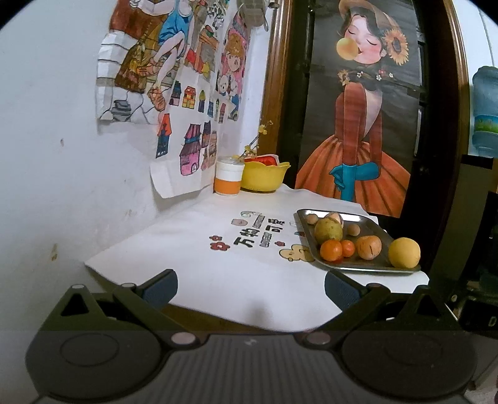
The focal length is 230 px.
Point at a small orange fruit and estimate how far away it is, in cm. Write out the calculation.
Position in the image: (331, 250)
Opposite edges: (331, 239), (331, 261)
Size in the image = 261 - 239 = 22 px
Actual size: about 3.1 cm
Depth = focal length * actual size / size in the image = 230 * 3.1 / 22 = 32.4 cm
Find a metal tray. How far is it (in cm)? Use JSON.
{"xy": [377, 267], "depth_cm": 30.6}
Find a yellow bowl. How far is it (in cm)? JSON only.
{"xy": [260, 177], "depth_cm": 70.6}
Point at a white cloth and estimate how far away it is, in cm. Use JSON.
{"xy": [242, 284], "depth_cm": 26.0}
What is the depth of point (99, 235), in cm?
25.9
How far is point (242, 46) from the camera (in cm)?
62.4
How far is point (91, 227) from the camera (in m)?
0.242
